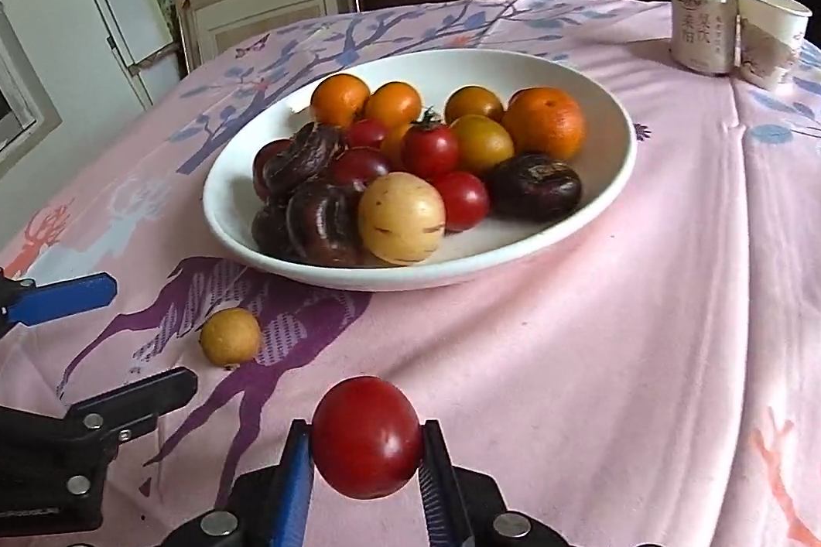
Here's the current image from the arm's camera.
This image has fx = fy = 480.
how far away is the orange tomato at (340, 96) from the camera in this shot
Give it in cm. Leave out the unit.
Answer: 29.9
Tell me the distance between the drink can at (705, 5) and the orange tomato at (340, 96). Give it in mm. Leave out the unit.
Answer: 323
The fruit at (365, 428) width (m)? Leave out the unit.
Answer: 0.027
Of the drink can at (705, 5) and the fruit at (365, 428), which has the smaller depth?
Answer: fruit
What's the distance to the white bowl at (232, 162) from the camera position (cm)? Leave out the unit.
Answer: 30.0
